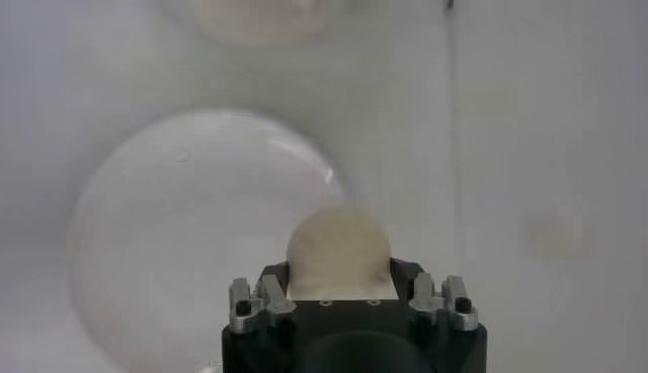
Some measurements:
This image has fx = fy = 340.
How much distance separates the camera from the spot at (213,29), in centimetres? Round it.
42 centimetres
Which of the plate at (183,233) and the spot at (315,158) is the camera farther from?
The spot at (315,158)
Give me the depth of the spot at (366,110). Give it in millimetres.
502 millimetres
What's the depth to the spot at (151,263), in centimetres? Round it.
38 centimetres
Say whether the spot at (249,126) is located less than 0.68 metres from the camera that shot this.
Yes
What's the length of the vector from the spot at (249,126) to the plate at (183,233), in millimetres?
154 millimetres
